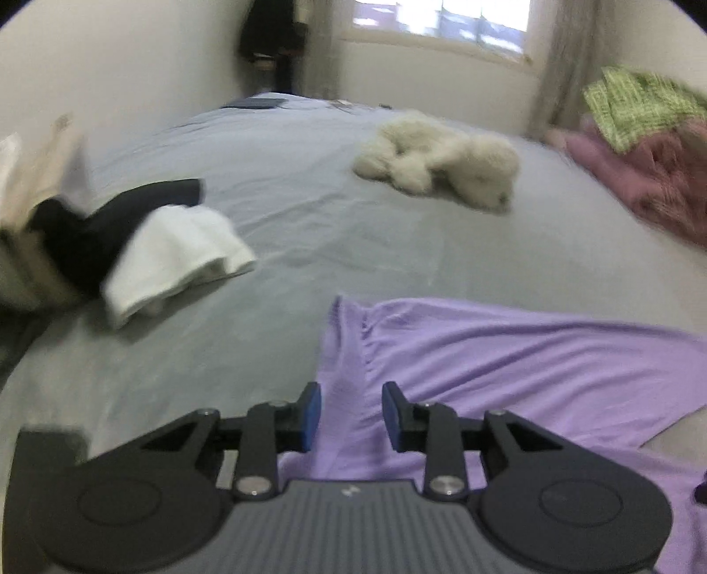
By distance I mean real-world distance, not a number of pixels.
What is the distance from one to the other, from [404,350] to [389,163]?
36.2 cm

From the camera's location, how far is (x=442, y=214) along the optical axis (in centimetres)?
42.0

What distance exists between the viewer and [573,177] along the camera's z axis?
781mm

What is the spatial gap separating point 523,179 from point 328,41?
1.96 m

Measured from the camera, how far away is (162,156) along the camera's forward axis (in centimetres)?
59.8

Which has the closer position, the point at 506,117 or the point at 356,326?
the point at 356,326

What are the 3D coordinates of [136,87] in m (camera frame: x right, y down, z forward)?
(-1.052, -1.104, 1.091)

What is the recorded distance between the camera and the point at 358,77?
1.97m

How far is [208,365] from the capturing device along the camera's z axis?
210mm

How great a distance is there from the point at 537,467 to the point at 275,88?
257.3 cm

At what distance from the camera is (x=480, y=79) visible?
1735 millimetres

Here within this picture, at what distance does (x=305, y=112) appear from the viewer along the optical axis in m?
1.05

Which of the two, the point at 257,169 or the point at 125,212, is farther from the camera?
the point at 257,169

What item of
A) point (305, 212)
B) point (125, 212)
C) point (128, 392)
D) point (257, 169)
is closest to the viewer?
point (128, 392)

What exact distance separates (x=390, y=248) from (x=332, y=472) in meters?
0.24

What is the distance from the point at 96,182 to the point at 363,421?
69.8cm

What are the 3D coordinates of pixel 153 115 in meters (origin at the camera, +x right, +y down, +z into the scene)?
(-1.035, -1.030, 1.285)

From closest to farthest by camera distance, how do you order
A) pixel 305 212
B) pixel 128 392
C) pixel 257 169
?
pixel 128 392 → pixel 305 212 → pixel 257 169

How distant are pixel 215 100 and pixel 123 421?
225.2 centimetres

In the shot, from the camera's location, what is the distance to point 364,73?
1.94 metres

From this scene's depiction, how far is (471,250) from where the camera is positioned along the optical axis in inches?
13.97

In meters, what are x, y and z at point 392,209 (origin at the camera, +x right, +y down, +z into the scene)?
(0.056, -0.133, 0.417)

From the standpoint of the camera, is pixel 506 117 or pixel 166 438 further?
pixel 506 117
